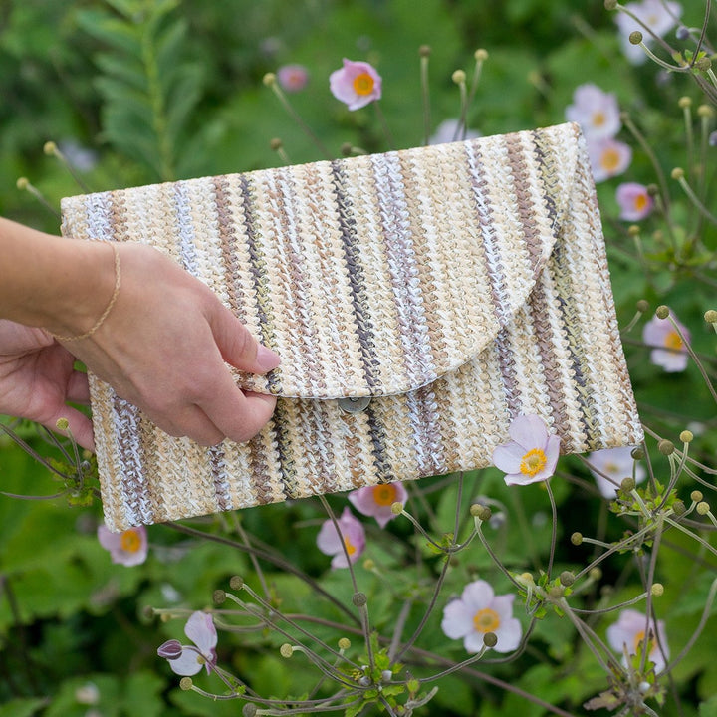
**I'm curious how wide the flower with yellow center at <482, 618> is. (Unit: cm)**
Something like 5.1 cm.

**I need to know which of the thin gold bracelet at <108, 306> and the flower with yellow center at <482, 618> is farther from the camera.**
The flower with yellow center is farther.

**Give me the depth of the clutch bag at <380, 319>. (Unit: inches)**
Its depth is about 28.9 in.

